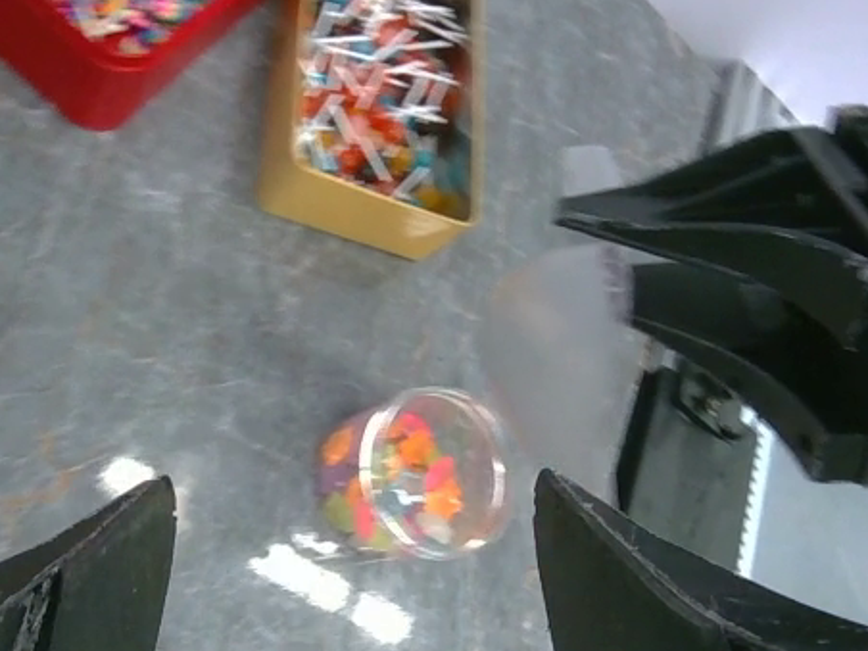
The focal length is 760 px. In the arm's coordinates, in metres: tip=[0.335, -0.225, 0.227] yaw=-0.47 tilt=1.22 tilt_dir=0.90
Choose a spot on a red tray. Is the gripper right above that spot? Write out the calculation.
Red tray: pixel (95, 83)
Where the gripper would land: (127, 565)
Offset right in the image ≈ -0.041 m
Offset up in the image ≈ 0.208 m
Image right, in the arm's axes = (cos(yaw), sin(yaw)) = (cos(-0.47), sin(-0.47)) = (0.892, -0.453)
Image up, in the arm's axes = (-sin(yaw), cos(yaw)) = (0.453, 0.892)
Move = offset right × image right + offset up × image up = -0.041 × (0.892, -0.453) + 0.208 × (0.453, 0.892) = (0.058, 0.204) m
Goal = tip + move = (0.335, -0.225) + (0.058, 0.204) = (0.393, -0.021) m
Distance to move = √(0.058² + 0.204²) = 0.212 m
Lined up (within 0.02 m)? 0.212 ≥ 0.02, so no
